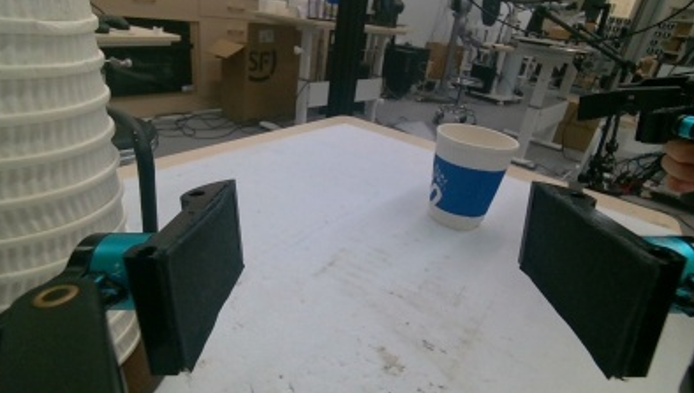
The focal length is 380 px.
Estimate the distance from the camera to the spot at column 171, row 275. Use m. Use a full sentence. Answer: From where the picture was taken, the spot at column 171, row 275 is about 0.068 meters away.
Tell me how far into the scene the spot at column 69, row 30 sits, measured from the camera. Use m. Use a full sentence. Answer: From the lens, the spot at column 69, row 30 is about 0.127 meters away.
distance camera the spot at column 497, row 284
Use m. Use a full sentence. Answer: In camera coordinates, the spot at column 497, row 284 has a depth of 0.313 meters.
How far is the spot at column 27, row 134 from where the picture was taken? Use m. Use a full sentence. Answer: The z-distance from the camera to the spot at column 27, row 134 is 0.124 meters.
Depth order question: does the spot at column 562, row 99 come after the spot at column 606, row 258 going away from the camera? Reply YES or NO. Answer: YES
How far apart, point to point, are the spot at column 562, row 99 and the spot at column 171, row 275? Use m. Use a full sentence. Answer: The spot at column 562, row 99 and the spot at column 171, row 275 sit about 3.489 meters from each other.
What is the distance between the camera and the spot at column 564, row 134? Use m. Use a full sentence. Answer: The range from the camera to the spot at column 564, row 134 is 3.065 meters.
